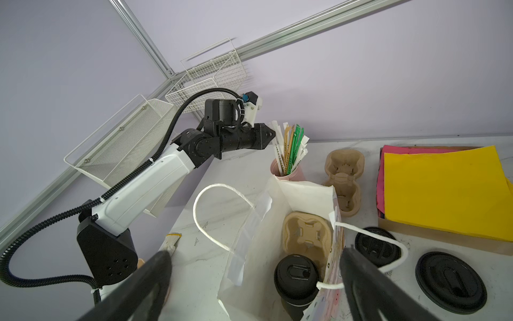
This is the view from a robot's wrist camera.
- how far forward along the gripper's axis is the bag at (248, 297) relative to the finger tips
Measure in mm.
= 117
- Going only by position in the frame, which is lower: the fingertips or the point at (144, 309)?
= the point at (144, 309)
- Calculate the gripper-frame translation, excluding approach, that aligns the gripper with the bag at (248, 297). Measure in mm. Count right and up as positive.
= -6, -265
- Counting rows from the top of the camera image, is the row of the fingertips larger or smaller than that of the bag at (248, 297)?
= smaller
